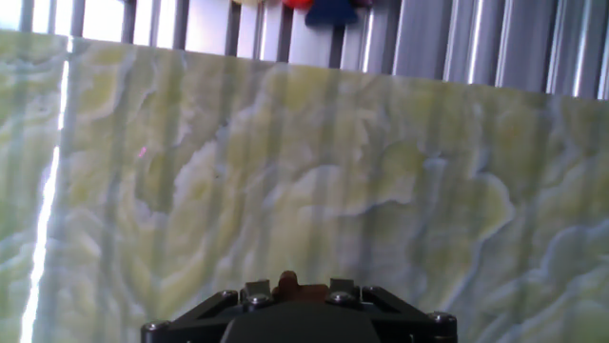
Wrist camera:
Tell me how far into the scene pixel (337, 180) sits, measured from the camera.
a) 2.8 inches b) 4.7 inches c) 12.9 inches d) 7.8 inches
c)
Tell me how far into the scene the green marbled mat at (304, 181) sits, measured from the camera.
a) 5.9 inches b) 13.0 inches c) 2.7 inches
b)
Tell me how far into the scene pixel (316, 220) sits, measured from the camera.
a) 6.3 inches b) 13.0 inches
b)
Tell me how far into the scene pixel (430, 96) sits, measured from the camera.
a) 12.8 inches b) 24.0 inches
a)
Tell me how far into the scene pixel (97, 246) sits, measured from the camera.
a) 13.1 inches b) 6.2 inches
a)
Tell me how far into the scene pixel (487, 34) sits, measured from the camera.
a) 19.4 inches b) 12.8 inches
b)
